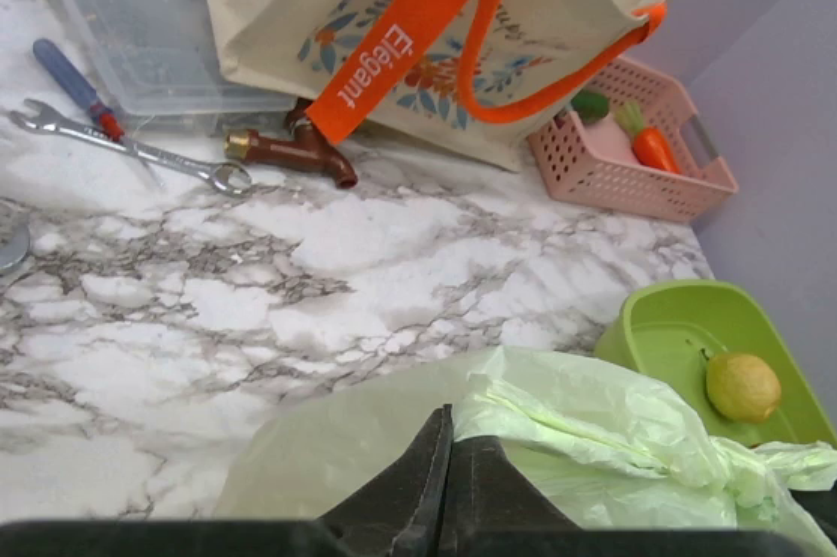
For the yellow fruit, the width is 0.08 m.
